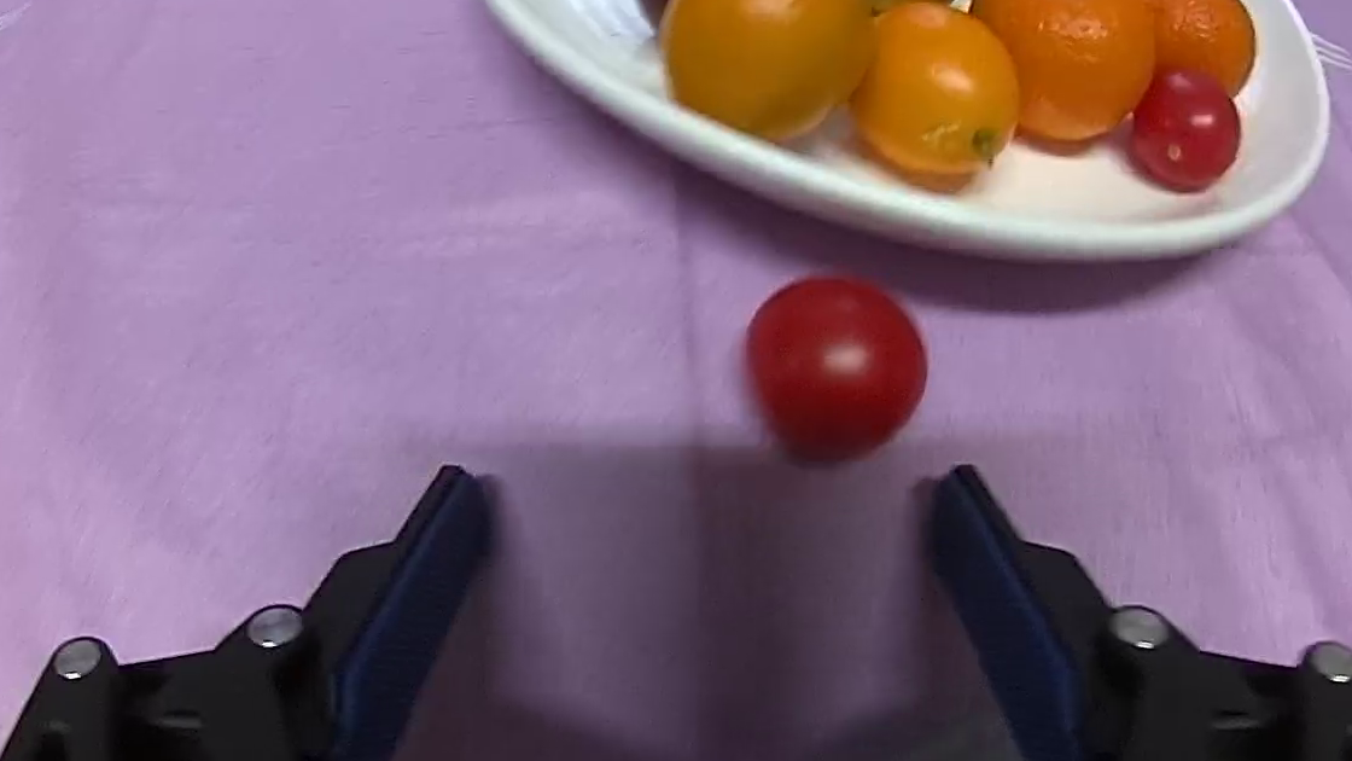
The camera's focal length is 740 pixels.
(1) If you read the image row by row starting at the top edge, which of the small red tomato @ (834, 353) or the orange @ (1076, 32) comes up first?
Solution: The orange.
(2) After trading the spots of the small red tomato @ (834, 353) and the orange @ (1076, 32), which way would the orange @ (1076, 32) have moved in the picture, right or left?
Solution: Left.
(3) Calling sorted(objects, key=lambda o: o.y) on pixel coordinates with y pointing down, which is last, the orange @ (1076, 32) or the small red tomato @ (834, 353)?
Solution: The small red tomato.
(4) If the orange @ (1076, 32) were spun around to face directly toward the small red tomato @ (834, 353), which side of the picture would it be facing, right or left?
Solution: Left.
